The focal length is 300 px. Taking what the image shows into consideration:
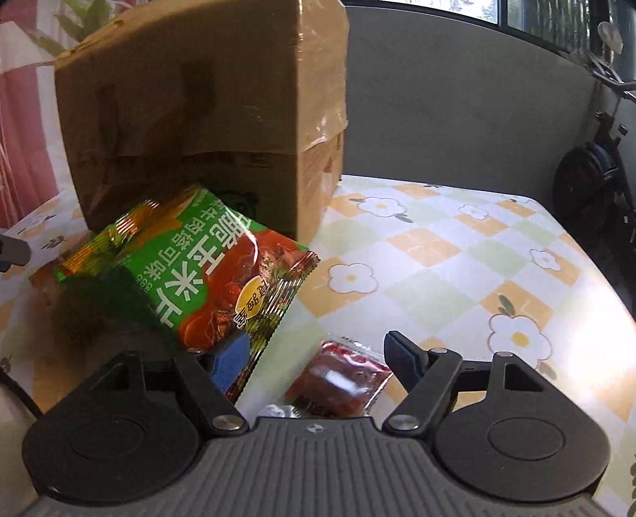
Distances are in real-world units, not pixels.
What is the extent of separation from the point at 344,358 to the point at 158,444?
4.84 inches

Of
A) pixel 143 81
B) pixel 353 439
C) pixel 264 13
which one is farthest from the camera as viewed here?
pixel 143 81

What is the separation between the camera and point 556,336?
0.173 metres

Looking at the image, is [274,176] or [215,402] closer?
[215,402]

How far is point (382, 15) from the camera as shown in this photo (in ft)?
3.260

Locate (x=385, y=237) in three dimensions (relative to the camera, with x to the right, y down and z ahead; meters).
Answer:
(0.065, -0.020, 0.287)

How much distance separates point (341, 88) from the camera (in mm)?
295

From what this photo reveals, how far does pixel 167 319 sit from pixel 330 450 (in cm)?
10.1

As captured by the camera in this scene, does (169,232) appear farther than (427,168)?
No

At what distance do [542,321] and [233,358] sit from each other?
0.226 m

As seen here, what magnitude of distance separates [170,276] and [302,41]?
0.156 meters

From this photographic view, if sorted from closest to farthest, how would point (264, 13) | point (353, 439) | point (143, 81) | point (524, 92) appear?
point (353, 439) < point (264, 13) < point (143, 81) < point (524, 92)

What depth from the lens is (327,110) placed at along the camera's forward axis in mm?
239

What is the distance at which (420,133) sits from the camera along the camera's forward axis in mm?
1314

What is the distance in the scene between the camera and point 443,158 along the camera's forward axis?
137.1 cm

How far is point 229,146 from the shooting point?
194 millimetres

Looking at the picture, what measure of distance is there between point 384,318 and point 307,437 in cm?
15.5

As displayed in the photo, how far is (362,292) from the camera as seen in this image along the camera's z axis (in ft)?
0.726

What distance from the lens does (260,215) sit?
0.222m

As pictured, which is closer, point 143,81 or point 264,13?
point 264,13

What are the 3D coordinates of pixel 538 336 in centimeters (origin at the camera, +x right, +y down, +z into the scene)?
(16.5, 5.7, 17.5)

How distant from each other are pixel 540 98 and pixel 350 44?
101.1cm

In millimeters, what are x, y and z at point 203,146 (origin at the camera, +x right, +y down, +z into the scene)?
(-83, -82, 197)
